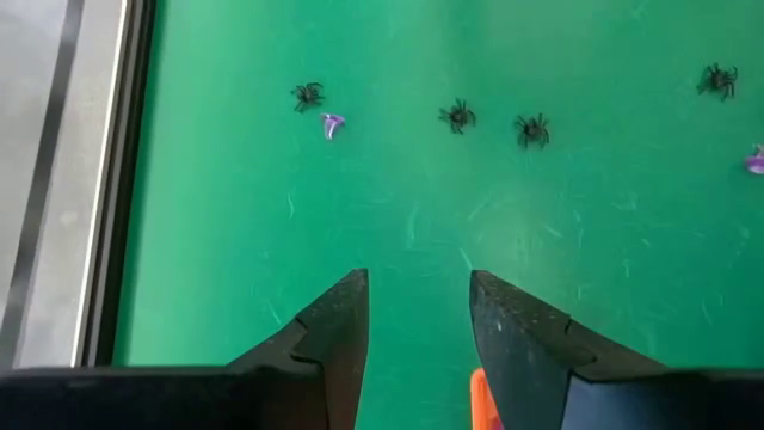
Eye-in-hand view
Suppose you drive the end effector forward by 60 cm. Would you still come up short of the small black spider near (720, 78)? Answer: no
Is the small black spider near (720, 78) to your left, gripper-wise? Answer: no
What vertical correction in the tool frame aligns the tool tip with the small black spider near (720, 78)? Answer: 5.6 cm up
